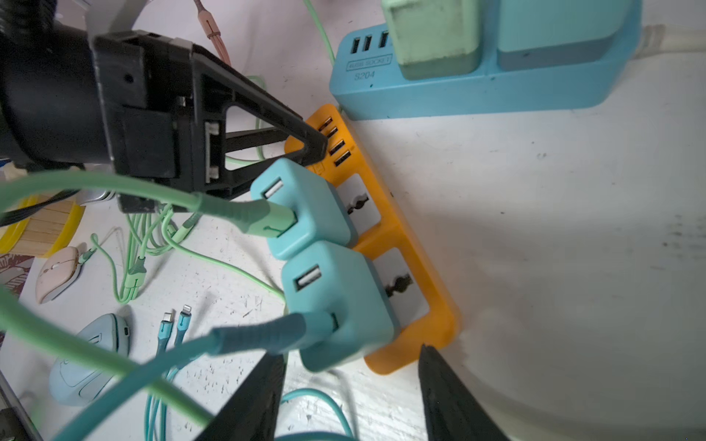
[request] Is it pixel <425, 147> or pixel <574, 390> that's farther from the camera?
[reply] Pixel <425, 147>
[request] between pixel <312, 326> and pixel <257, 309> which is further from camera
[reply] Pixel <257, 309>
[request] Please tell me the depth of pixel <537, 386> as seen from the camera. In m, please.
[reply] 0.115 metres
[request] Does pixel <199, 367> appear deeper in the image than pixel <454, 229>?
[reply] Yes
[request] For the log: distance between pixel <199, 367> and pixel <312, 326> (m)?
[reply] 0.205 metres
